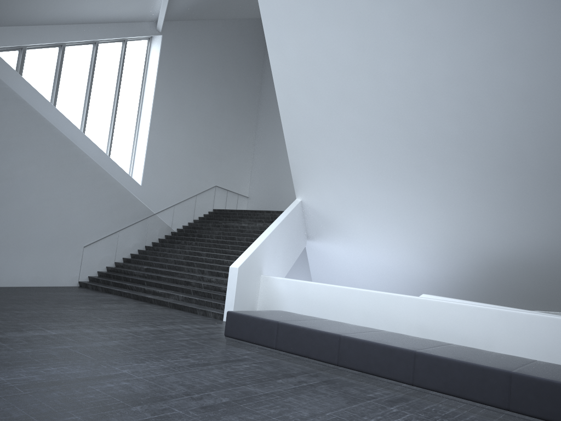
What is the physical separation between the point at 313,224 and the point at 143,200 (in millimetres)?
6395

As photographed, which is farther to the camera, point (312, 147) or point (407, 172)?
point (312, 147)

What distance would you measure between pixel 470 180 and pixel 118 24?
12508 millimetres

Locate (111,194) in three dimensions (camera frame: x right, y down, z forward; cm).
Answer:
(-580, -54, 1667)

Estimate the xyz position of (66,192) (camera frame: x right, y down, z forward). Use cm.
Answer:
(-657, -55, 1489)

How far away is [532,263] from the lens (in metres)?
11.8

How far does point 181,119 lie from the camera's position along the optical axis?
65.9ft

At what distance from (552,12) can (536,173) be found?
3411 millimetres

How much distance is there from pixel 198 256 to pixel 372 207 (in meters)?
6.10

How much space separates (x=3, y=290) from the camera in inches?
489

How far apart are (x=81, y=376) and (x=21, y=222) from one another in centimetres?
962

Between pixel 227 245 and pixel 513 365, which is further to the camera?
pixel 227 245

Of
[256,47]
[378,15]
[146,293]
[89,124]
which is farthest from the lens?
[256,47]

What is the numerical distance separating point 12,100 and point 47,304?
233 inches

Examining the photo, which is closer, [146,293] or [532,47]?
[532,47]

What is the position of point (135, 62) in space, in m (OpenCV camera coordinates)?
(-5.45, -5.53, 18.21)

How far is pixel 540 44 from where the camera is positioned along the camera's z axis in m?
8.20

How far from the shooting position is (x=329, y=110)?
12839mm

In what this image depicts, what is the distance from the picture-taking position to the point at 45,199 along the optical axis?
14214 millimetres

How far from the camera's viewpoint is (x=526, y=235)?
11325 millimetres

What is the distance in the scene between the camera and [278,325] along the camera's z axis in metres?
7.71

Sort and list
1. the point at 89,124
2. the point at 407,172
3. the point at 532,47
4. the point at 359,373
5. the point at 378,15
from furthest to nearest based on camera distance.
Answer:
1. the point at 89,124
2. the point at 407,172
3. the point at 378,15
4. the point at 532,47
5. the point at 359,373

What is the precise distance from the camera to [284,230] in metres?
15.1
